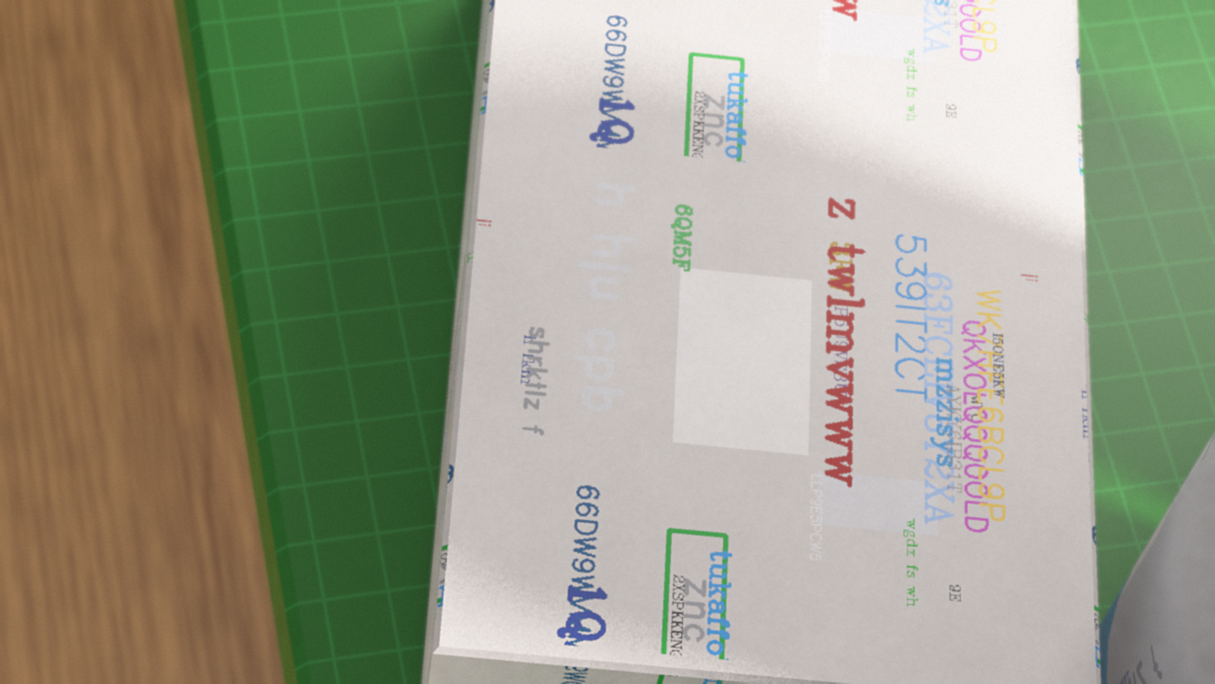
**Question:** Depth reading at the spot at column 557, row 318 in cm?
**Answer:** Estimated at 42 centimetres.

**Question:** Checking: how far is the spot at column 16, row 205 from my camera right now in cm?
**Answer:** That's 158 centimetres.

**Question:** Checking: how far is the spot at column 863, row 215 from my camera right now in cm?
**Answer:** It's 43 centimetres away.

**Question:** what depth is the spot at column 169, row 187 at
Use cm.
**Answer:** It's 159 centimetres away.

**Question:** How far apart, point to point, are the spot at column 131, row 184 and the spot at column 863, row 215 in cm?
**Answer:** roughly 119 centimetres

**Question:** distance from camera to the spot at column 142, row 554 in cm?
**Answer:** Around 148 centimetres.

